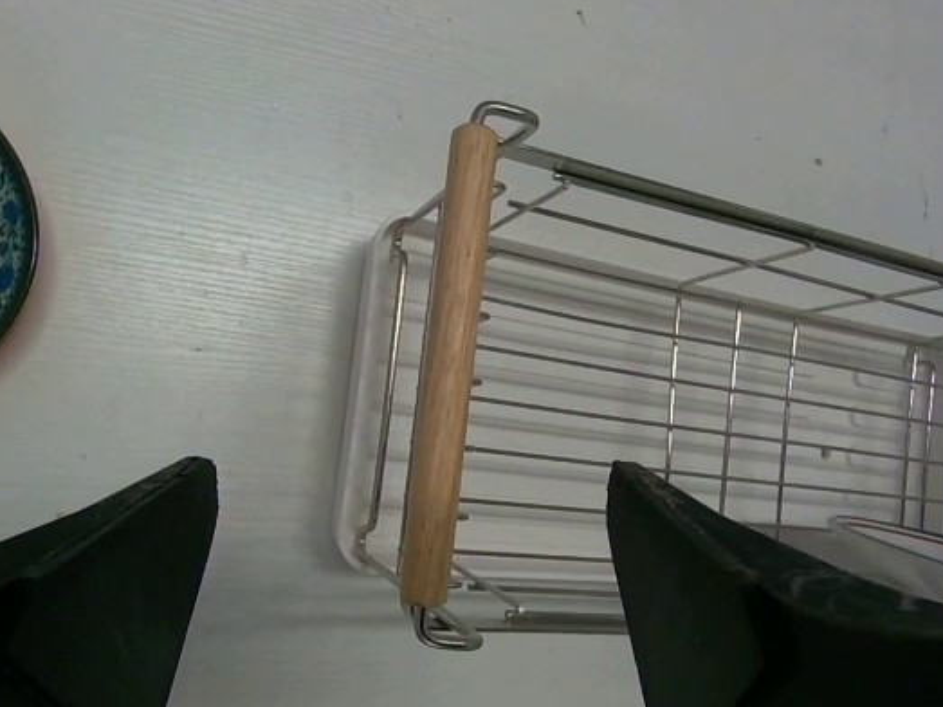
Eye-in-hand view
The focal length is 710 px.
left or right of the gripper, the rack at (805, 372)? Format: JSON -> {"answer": "right"}
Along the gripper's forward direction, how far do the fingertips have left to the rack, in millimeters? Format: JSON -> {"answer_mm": 237}
